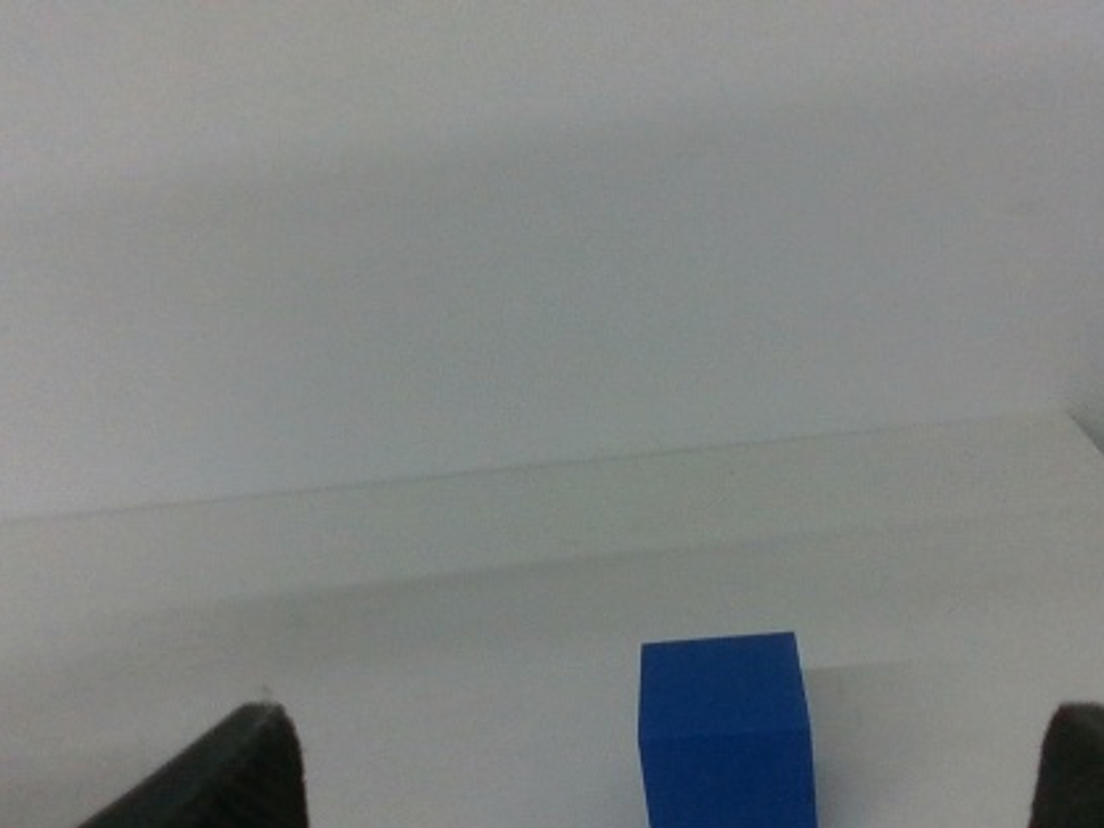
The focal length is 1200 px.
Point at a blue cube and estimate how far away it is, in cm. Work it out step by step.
Pixel: (729, 752)
Edge pixels: (642, 758), (811, 746)
Size in the image = sqrt((811 - 642)^2 + (758 - 746)^2) = 169 px
Physical size: about 4.8 cm
Distance from the camera = focal length * physical size / size in the image = 1200 * 4.8 / 169 = 34.1 cm
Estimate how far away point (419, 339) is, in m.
0.647
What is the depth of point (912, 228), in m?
0.616
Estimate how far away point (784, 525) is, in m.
0.567
